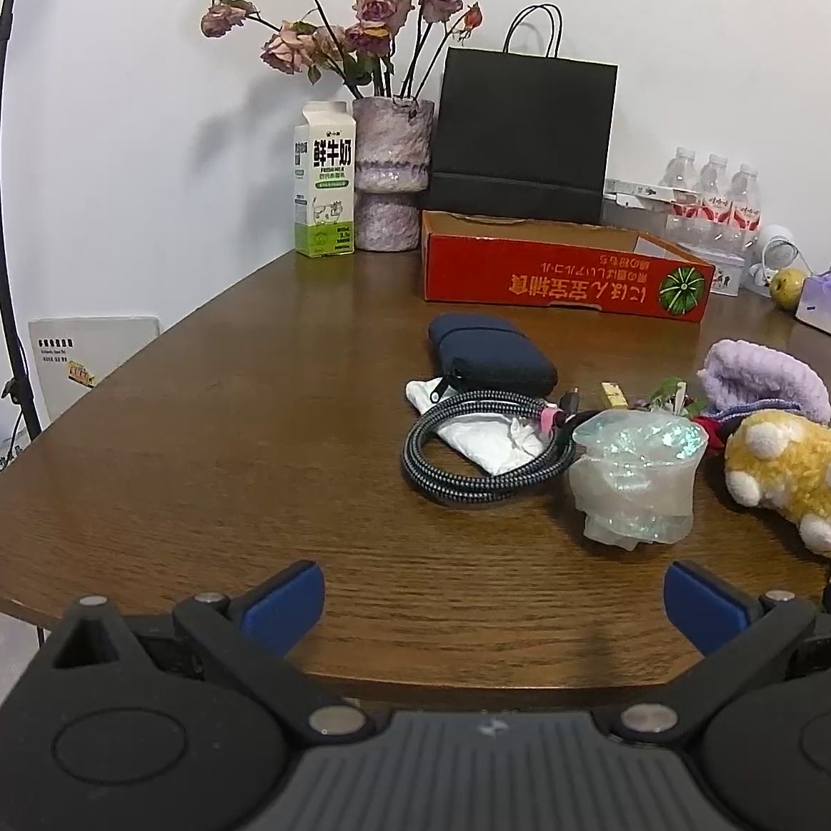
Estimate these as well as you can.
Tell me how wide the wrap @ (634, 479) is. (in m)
0.05 m
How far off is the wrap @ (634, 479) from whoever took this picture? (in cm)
21 cm
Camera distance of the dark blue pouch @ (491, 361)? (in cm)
32 cm
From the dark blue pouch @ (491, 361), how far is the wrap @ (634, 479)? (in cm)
14 cm
